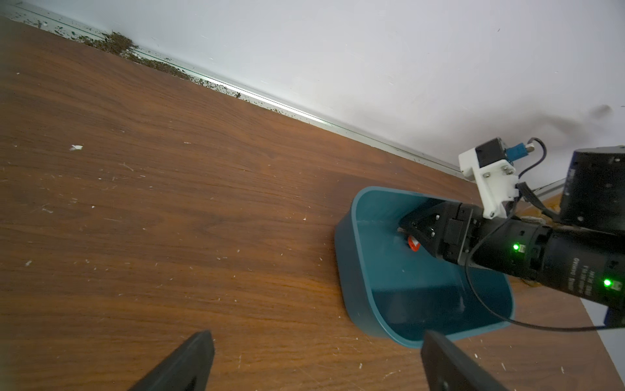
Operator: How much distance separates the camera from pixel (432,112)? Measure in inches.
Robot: 15.9
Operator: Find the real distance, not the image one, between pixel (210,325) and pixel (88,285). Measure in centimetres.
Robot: 10.1
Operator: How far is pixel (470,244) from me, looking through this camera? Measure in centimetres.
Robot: 24.4
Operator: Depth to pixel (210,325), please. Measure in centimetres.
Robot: 20.1
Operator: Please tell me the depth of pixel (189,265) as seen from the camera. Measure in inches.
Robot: 8.4
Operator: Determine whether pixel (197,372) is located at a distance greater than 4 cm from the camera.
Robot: Yes
